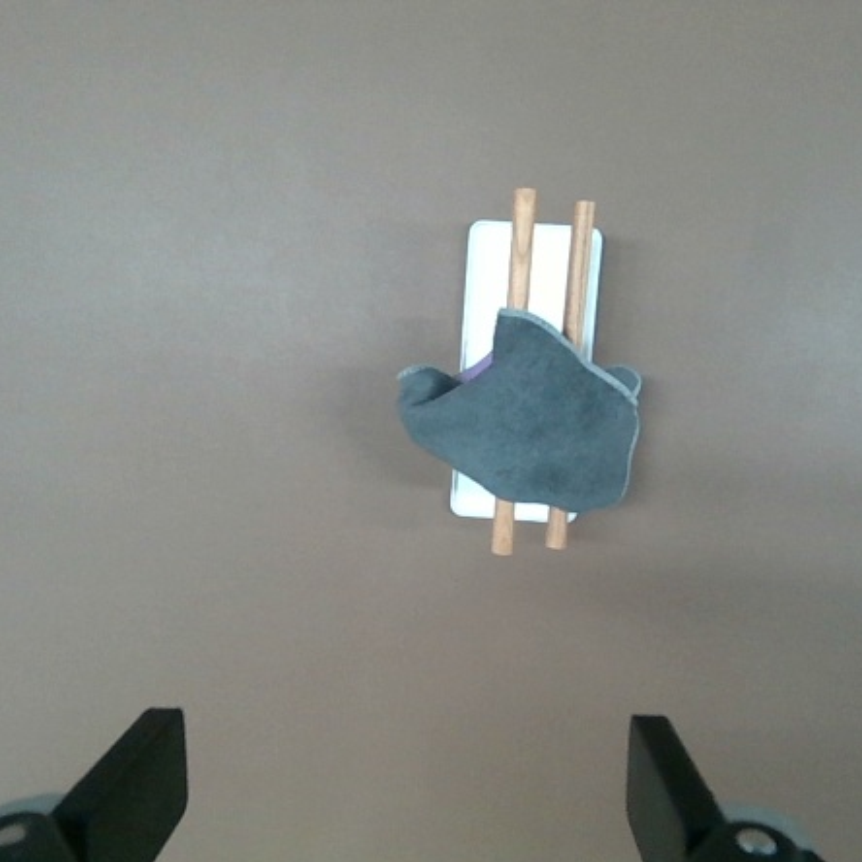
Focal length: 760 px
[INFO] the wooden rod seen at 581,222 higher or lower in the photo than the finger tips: higher
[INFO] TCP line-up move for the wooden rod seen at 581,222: right by 3.7 in / up by 7.9 in
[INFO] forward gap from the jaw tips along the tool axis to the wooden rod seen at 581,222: 14.3 in
